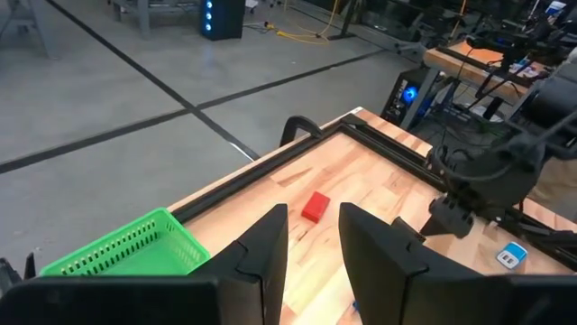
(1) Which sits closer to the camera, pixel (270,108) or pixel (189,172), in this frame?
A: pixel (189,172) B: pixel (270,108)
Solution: A
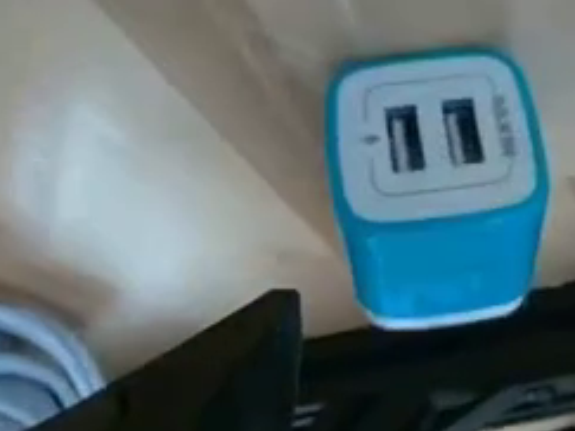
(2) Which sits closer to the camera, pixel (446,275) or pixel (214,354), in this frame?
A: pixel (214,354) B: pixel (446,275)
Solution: A
